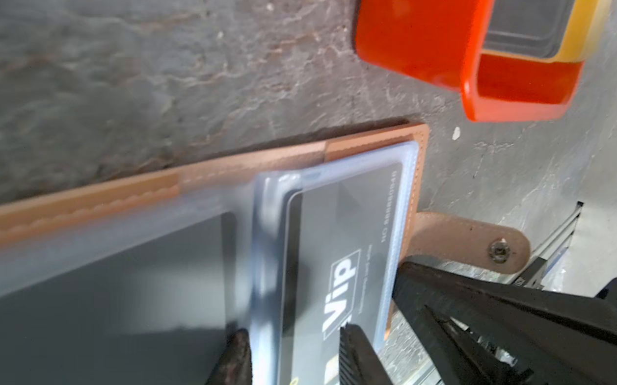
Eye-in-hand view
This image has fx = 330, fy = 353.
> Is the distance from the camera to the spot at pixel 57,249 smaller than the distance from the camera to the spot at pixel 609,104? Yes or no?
Yes.
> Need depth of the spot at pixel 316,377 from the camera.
Approximately 12.8 cm.
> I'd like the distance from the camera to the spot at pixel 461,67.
Roughly 6.6 cm from the viewpoint.
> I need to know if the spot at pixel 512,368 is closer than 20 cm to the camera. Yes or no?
Yes.
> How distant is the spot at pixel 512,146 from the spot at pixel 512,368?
Approximately 13.5 cm.
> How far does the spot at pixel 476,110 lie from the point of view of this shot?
The camera is 7.3 cm from the spot at pixel 476,110.
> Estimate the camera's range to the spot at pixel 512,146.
It's about 22.9 cm away.
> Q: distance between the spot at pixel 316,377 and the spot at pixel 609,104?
About 55.1 cm apart.
